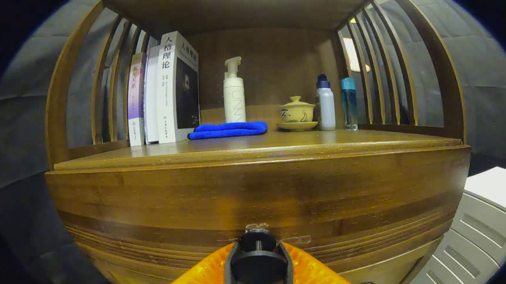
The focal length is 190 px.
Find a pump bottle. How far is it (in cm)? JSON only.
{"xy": [234, 91], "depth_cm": 35.6}
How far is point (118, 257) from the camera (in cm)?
15.2
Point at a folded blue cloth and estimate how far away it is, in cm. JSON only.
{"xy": [228, 130], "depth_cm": 33.6}
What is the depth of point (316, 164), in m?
0.132
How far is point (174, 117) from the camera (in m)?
0.308
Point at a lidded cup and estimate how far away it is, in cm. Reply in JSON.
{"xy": [297, 112], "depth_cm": 35.7}
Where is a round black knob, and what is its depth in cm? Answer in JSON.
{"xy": [259, 266], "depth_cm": 10.7}
